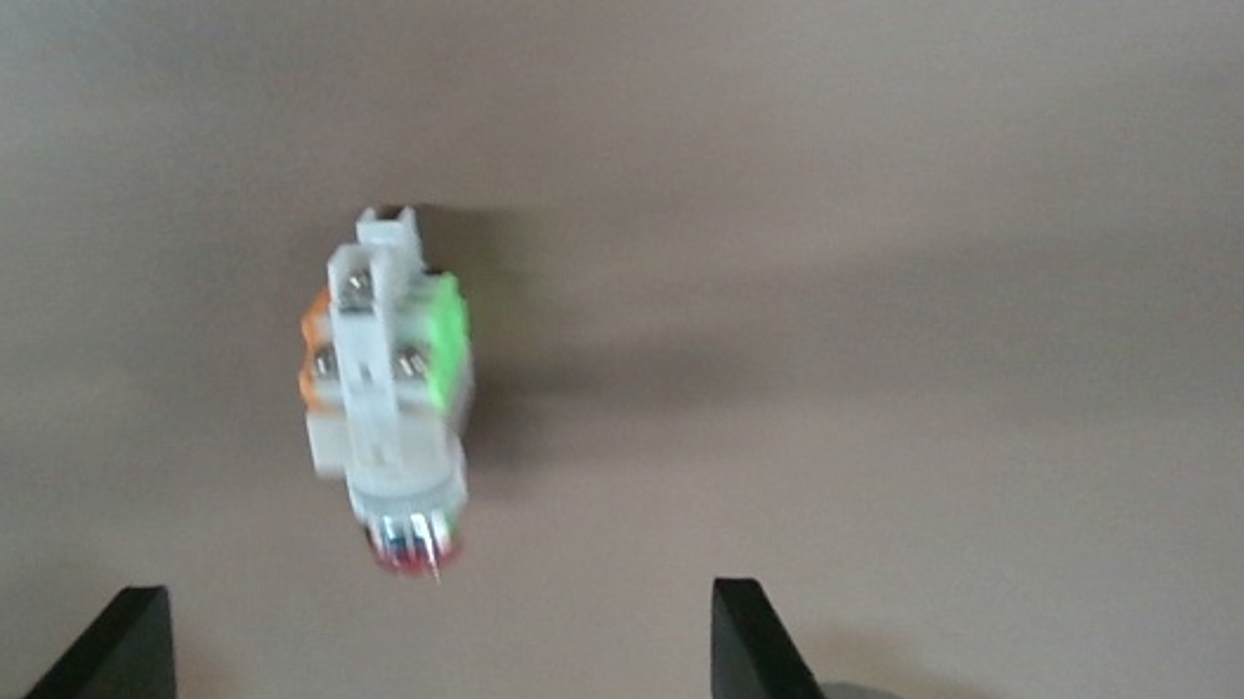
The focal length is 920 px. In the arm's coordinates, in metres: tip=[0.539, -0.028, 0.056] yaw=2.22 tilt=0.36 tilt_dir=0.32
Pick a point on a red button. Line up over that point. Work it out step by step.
Red button: at (385, 390)
Spot straight below the gripper: (496, 394)
Offset right in the picture ≈ -0.017 m
Offset up in the picture ≈ 0.022 m
Picture right, in the arm's axes = (cos(yaw), sin(yaw)) = (cos(2.22), sin(2.22)) = (-0.605, 0.797)
Picture up, in the arm's axes = (-sin(yaw), cos(yaw)) = (-0.797, -0.605)
Move = offset right · picture right + offset up · picture up = -0.017 · (-0.605, 0.797) + 0.022 · (-0.797, -0.605) = (-0.007, -0.027) m
Target = tip + move = (0.539, -0.028) + (-0.007, -0.027) = (0.532, -0.055) m
Length of the move = √((-0.007)² + (-0.027)²) = 0.028 m
Lined up already (within 0.02 m)? 0.028 ≥ 0.02, so no
